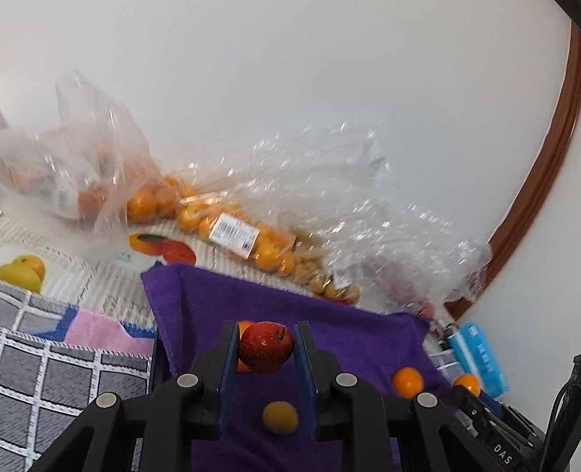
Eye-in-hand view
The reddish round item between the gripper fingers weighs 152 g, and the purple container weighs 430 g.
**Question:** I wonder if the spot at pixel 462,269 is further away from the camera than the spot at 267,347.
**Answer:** Yes

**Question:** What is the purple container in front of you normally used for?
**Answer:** Holding or carrying items

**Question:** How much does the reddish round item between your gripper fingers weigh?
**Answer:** 152 g

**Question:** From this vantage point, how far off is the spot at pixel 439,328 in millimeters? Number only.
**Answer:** 448

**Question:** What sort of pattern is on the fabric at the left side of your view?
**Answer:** It has dark and light patterned areas separated by bands of small light markings.

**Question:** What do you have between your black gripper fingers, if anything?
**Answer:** A round, reddish-orange item that looks like a fruit is between the fingers.

